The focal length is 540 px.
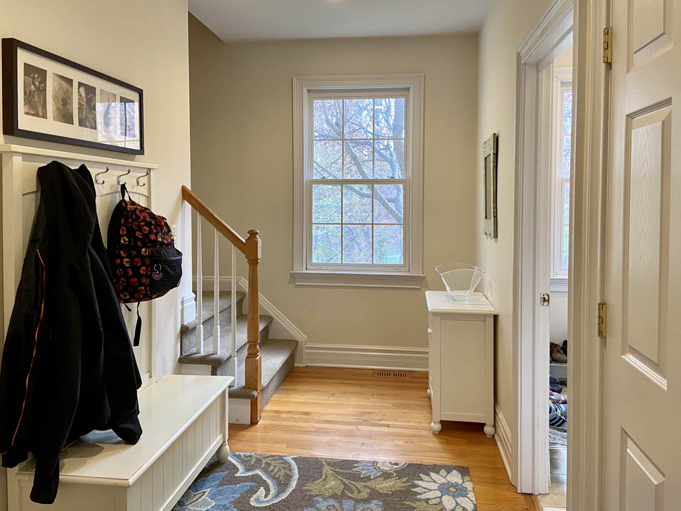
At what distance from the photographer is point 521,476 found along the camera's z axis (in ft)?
8.25

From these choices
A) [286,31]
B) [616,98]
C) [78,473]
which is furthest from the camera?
[286,31]

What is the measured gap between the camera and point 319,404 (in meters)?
3.66

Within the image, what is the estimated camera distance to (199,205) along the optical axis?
3.31 meters

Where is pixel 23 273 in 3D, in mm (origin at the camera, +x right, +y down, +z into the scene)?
(-1039, 60, 1781)

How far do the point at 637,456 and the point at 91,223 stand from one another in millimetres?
1758

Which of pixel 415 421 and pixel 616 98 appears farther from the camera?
pixel 415 421

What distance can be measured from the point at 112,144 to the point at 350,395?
2.31 m

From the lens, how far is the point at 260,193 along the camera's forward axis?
455cm

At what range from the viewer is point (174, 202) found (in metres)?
3.21

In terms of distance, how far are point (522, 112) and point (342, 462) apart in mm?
1949

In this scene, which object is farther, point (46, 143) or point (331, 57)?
point (331, 57)

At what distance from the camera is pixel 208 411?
254 cm

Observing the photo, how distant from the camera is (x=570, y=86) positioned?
3.90 meters

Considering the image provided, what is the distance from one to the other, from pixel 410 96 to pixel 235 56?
1481mm

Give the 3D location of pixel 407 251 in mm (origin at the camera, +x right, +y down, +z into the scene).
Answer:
(552, -29, 4465)

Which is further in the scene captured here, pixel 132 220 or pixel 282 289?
pixel 282 289

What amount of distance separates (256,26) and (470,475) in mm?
3359

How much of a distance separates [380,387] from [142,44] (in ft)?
9.02

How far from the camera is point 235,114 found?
4.52m

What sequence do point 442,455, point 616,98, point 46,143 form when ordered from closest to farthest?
point 616,98, point 46,143, point 442,455

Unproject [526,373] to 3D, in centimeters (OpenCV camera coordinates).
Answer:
(86, 55, 252)

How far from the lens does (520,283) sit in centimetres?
252
